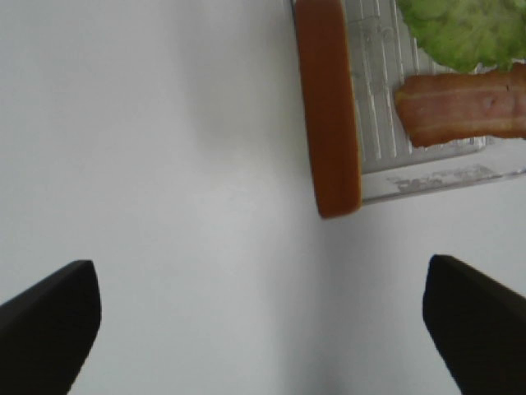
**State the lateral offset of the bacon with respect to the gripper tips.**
12.9 cm right, more or less.

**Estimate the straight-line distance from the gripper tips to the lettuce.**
Estimated at 23.2 cm.

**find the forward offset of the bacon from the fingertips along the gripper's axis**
Looks like 18.2 cm.

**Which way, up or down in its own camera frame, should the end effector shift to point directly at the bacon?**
Go up to aim at the bacon.

